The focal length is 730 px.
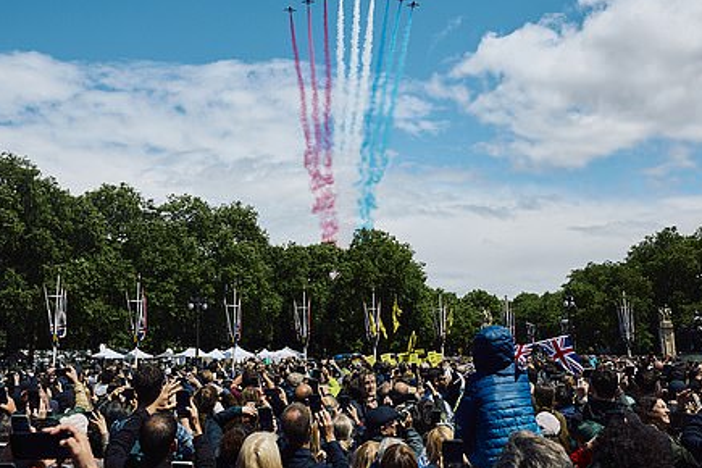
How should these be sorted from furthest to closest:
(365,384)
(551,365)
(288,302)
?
1. (288,302)
2. (551,365)
3. (365,384)

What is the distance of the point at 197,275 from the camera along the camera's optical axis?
63.2 m

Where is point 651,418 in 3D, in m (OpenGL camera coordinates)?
(2.68, -1.65, -6.54)

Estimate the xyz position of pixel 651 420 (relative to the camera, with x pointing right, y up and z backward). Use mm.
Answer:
(2684, -1667, -6541)

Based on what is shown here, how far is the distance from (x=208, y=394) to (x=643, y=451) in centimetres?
651

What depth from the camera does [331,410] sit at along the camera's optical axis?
31.0 ft

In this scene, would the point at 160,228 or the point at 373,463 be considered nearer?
the point at 373,463

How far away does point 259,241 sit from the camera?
75130 mm

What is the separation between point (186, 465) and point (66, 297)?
53376mm

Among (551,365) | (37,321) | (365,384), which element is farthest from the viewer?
(37,321)

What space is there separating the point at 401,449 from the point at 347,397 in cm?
639

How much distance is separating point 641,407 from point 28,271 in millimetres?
56241

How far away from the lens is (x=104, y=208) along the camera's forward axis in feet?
224

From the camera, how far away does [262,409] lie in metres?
7.61

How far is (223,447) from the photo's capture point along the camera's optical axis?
6.04 metres

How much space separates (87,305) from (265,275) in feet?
64.1

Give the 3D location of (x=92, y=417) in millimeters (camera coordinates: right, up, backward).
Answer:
(-2281, -1618, -6490)

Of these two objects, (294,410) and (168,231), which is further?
(168,231)

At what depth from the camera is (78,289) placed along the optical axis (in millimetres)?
53789

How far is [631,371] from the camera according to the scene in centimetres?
2030

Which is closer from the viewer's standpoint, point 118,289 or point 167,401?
point 167,401

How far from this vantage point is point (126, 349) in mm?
59123

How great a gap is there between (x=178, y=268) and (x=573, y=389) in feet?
181
